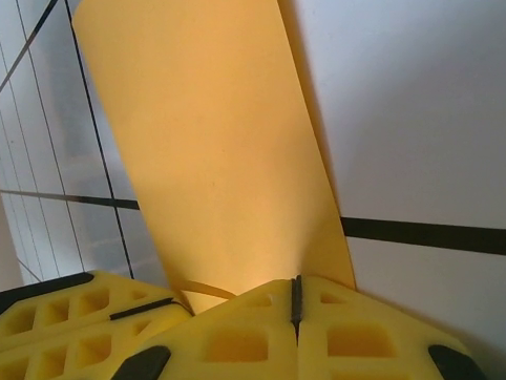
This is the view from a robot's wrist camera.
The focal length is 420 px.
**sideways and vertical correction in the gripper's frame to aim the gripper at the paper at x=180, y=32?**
Left: 3.1 centimetres, then up: 5.1 centimetres

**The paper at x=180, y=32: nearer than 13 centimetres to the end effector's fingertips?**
Yes

